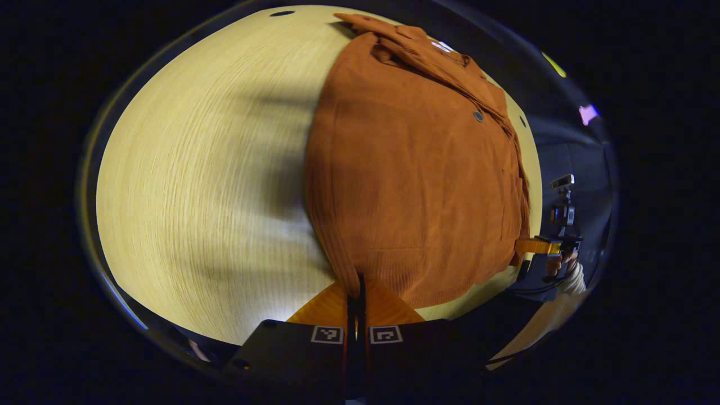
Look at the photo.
> Q: distance between the orange ribbed garment at pixel 416,169 and the surface at 343,302?
13.8 cm
> Which of the surface at 327,311 and the orange ribbed garment at pixel 416,169 is at the greater distance from the camera?
the orange ribbed garment at pixel 416,169
> Given the surface at 498,188 and the surface at 234,208, return the one farther from the camera.
the surface at 498,188
> When you look at this picture and think about how far things are from the camera, which would you say is nearer, the surface at 441,80 or the surface at 344,324?
the surface at 344,324
> Taking depth into account, what's the distance between the surface at 327,311 and the surface at 234,208?
10.4 cm
> Need the closer of the surface at 482,180 and the surface at 343,302 to the camera.
the surface at 343,302
> how far between the surface at 344,324 and the surface at 441,80
30.9 cm
